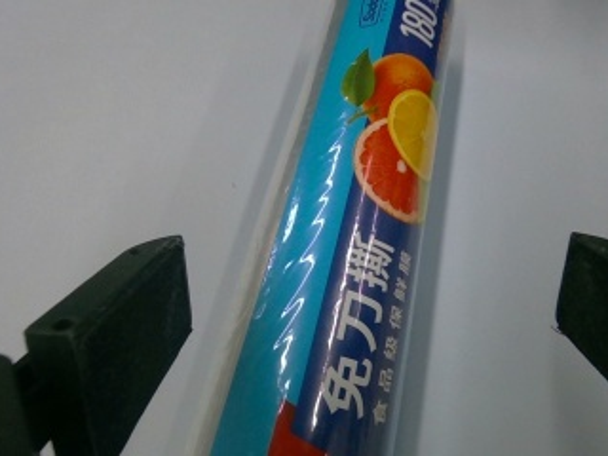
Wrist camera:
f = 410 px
point (x=580, y=33) distance to camera:
0.194 meters.
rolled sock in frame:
No.
the roll at (x=363, y=257) z-depth:
0.113 meters.
point (x=462, y=363) depth from viewpoint:
0.146 meters.
